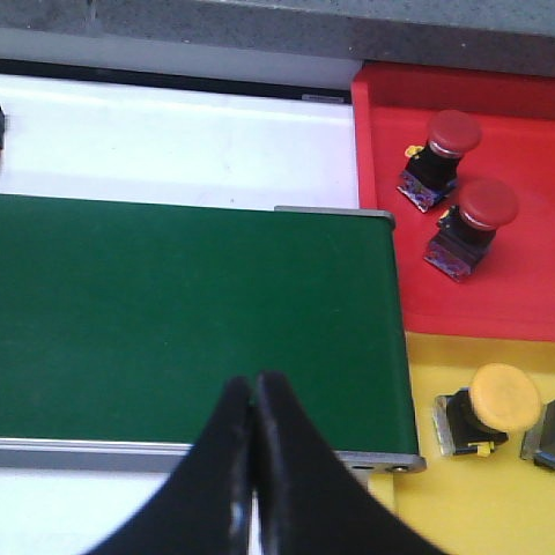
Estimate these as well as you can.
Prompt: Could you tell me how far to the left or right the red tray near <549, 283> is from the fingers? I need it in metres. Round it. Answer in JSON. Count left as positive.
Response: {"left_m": -0.21}

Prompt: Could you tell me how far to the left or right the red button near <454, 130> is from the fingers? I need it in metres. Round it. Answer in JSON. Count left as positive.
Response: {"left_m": -0.14}

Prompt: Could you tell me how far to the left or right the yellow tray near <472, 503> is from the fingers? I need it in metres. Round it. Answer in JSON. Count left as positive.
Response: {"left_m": -0.13}

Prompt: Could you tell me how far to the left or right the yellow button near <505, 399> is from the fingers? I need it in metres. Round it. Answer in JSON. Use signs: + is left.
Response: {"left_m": -0.13}

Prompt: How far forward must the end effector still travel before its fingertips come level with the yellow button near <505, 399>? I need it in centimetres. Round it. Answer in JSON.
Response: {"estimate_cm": 16}

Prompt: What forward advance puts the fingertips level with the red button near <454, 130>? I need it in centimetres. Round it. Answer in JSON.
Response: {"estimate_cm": 31}

